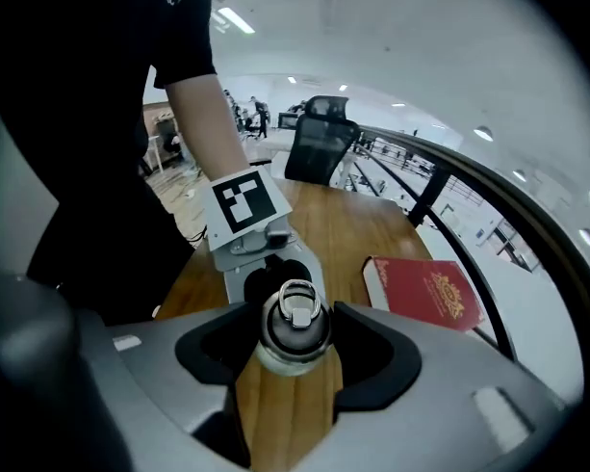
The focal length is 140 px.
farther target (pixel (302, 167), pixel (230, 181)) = pixel (302, 167)
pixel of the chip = no chip in view
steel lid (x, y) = (293, 327)
